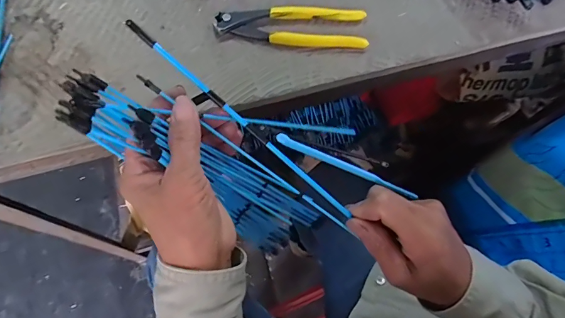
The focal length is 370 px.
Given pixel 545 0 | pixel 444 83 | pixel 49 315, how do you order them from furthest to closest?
pixel 49 315 > pixel 444 83 > pixel 545 0

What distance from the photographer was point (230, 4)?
414 mm

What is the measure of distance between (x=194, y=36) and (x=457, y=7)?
303mm

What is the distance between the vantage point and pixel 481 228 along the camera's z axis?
0.697 meters

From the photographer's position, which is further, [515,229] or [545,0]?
[515,229]

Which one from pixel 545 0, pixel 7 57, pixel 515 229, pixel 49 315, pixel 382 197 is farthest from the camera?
pixel 49 315

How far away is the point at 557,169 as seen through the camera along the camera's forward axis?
542 mm

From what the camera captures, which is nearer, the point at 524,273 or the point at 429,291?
the point at 429,291

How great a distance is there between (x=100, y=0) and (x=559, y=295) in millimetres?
526

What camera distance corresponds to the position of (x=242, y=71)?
387mm

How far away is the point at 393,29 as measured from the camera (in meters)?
0.415

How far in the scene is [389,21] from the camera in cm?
41.9

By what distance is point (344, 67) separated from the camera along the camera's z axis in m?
0.396

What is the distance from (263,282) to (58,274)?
55.8 cm

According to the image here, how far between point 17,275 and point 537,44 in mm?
1227

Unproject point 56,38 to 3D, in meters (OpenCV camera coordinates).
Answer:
(-0.247, -0.132, 0.390)

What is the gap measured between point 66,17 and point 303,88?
277 mm

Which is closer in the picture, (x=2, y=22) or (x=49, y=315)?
(x=2, y=22)

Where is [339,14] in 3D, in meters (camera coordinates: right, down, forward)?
(0.062, -0.160, 0.408)

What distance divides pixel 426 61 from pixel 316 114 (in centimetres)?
42.7

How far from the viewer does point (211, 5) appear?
41.7 cm

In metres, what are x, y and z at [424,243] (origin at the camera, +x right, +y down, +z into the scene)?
(0.101, 0.061, 0.272)

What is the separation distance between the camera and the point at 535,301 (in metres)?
0.309
